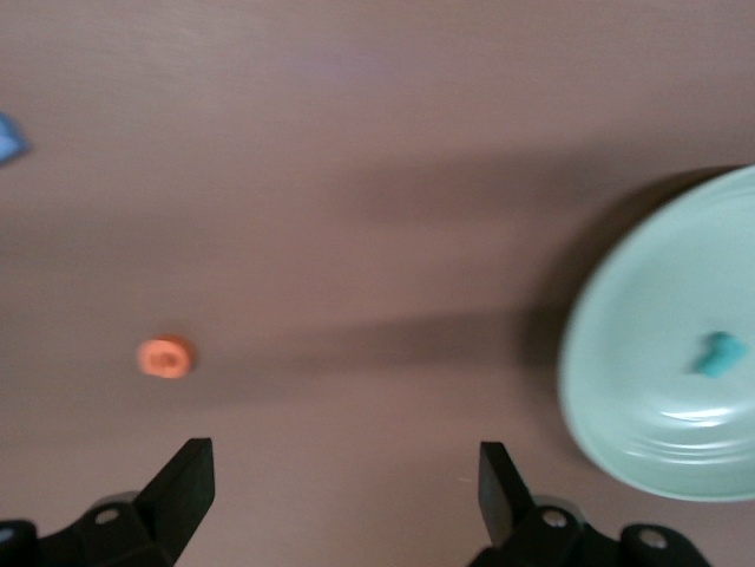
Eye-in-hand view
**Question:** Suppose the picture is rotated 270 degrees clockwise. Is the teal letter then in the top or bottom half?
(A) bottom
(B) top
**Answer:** B

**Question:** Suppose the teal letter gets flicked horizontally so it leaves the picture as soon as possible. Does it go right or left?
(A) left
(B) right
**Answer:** B

